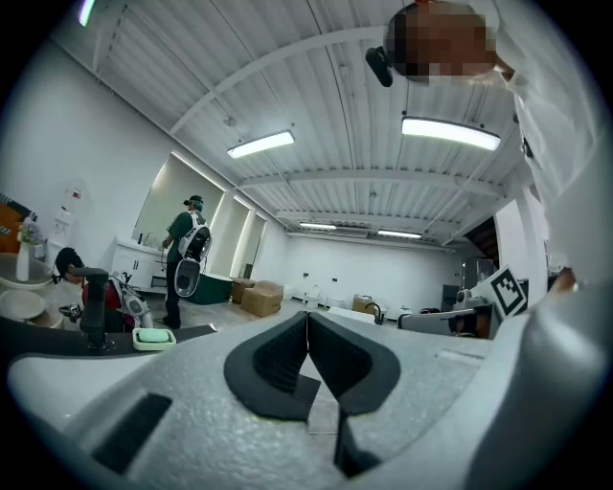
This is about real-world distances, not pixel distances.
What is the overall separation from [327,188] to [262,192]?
1.800 meters

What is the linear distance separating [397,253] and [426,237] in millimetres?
1087

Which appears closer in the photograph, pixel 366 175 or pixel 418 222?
pixel 366 175

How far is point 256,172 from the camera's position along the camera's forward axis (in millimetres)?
2918

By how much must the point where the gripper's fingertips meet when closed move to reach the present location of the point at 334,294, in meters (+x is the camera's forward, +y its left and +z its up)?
(4.494, -0.904, -1.739)

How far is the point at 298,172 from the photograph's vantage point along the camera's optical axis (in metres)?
2.677

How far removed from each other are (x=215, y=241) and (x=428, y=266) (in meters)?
6.282

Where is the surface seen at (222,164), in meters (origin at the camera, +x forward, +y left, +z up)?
(2.703, 1.875, 1.703)

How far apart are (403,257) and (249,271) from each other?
5.028 m

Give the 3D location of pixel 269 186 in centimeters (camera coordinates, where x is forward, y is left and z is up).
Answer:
(335.3, 92.8, 134.7)

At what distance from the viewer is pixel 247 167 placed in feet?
9.032

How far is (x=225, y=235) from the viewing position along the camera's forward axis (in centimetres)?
344.1

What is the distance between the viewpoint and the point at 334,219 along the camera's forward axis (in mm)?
4044

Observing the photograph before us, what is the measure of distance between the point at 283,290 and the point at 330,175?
2.712m

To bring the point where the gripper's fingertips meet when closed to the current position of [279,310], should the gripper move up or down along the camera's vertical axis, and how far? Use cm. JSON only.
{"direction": "down", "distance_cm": 167.6}

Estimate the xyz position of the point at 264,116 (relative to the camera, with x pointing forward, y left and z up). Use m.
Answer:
(1.574, 0.586, 1.718)

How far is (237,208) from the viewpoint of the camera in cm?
366.4

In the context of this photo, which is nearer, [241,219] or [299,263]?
[241,219]

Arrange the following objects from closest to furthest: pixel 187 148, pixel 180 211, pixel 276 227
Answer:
pixel 187 148 < pixel 180 211 < pixel 276 227

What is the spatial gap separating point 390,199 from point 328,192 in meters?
1.406

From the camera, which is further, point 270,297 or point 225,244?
point 225,244

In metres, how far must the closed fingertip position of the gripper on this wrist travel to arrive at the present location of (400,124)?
2.212

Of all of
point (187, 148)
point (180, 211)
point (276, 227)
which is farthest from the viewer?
point (276, 227)

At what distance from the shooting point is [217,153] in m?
2.389

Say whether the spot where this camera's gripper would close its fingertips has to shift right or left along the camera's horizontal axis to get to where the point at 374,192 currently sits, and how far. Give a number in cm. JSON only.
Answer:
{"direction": "right", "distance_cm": 138.9}

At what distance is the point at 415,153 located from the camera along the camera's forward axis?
5.293 ft

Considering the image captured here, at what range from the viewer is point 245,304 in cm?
277.7
